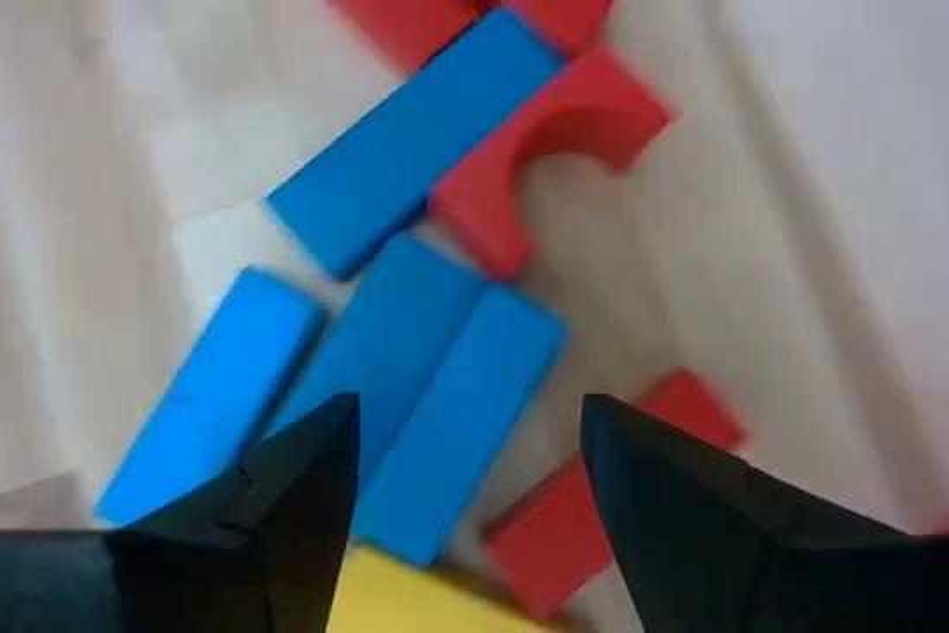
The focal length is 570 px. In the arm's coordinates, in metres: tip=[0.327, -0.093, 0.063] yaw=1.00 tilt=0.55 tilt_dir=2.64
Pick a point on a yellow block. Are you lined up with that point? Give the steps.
Yellow block: at (391, 600)
Where the gripper would land: (468, 425)
Error right in the image ~ -0.020 m
Error up in the image ~ -0.043 m
Image right, in the arm's axes = (cos(yaw), sin(yaw)) = (cos(1.00), sin(1.00)) = (0.540, 0.841)
Image up, in the arm's axes = (-sin(yaw), cos(yaw)) = (-0.841, 0.540)
Move = error right * image right + error up * image up = -0.020 * (0.540, 0.841) + (-0.043) * (-0.841, 0.540) = (0.025, -0.040) m
Goal = tip + move = (0.327, -0.093) + (0.025, -0.040) = (0.352, -0.133) m
Length of the move = sqrt(0.025**2 + (-0.040)**2) = 0.047 m
Lined up (within 0.02 m)? 0.047 >= 0.02, so no
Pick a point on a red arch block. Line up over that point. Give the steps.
Red arch block: at (549, 148)
Where the gripper would land: (468, 425)
Error right in the image ~ 0.025 m
Error up in the image ~ 0.080 m
Image right, in the arm's axes = (cos(yaw), sin(yaw)) = (cos(1.00), sin(1.00)) = (0.540, 0.841)
Image up, in the arm's axes = (-sin(yaw), cos(yaw)) = (-0.841, 0.540)
Move = error right * image right + error up * image up = 0.025 * (0.540, 0.841) + 0.080 * (-0.841, 0.540) = (-0.054, 0.064) m
Goal = tip + move = (0.327, -0.093) + (-0.054, 0.064) = (0.273, -0.029) m
Length of the move = sqrt((-0.054)**2 + 0.064**2) = 0.084 m
Lined up already (within 0.02 m)? 0.084 >= 0.02, so no
